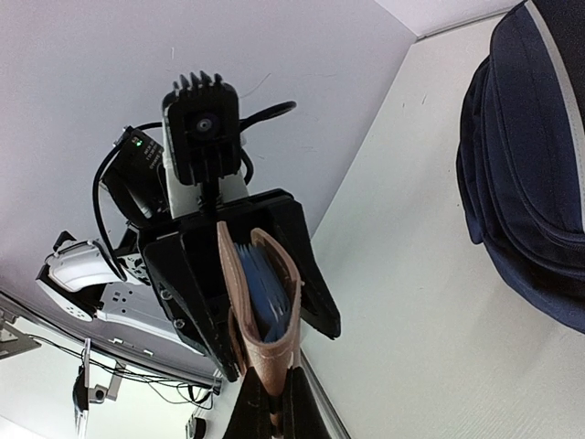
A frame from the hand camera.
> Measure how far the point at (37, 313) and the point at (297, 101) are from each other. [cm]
80
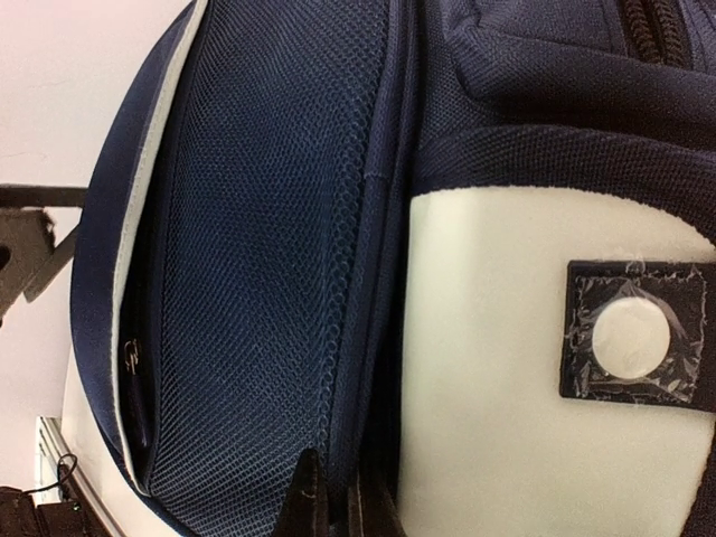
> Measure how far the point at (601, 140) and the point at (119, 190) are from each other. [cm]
16
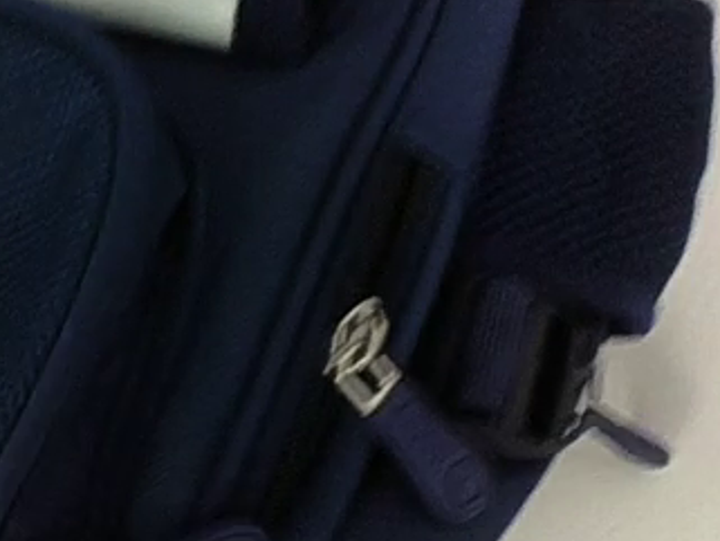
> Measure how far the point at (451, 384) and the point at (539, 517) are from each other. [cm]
8
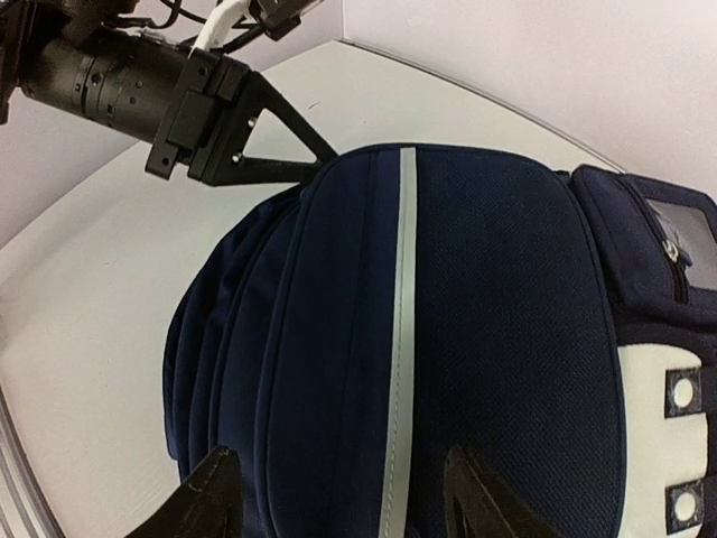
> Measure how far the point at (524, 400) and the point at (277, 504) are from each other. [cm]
10
